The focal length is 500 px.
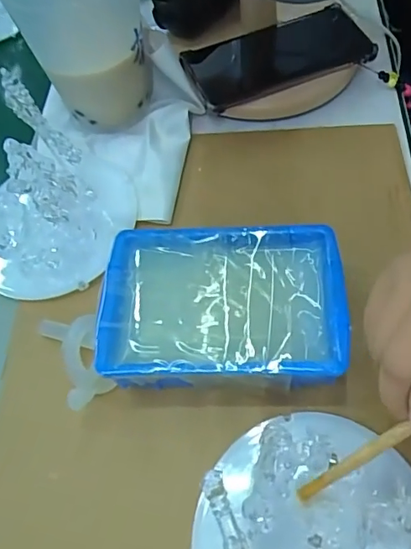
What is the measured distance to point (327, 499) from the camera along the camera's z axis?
0.28 meters

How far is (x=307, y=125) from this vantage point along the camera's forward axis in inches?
16.68

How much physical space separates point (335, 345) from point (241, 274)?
0.07 m

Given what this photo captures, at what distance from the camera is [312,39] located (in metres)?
0.46

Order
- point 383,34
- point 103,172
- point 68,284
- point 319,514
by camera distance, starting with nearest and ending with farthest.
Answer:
point 319,514, point 68,284, point 103,172, point 383,34

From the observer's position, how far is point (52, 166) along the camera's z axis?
1.320ft

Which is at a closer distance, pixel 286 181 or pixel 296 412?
pixel 296 412

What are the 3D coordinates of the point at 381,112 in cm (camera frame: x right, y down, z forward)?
(15.7, -14.4, 42.4)

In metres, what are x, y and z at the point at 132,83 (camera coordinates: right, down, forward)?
(-0.065, -0.167, 0.425)

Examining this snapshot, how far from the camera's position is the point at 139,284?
0.32 meters

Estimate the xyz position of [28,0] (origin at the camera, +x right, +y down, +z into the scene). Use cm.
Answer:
(-11.6, -18.0, 31.6)

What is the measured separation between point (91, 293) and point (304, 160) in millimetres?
201

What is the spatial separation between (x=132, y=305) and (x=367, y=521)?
0.17 metres

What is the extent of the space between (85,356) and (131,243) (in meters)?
0.08

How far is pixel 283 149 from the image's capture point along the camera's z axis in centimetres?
41.4

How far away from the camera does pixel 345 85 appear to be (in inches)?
16.90

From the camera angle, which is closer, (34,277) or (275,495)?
(275,495)

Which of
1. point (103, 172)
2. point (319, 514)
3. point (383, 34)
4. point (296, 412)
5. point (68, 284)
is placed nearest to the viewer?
point (319, 514)

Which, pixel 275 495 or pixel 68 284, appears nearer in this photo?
pixel 275 495

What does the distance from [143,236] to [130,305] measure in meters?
0.05

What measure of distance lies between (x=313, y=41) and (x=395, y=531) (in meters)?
0.40

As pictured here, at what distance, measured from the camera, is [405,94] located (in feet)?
1.42

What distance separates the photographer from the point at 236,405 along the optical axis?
32.8cm
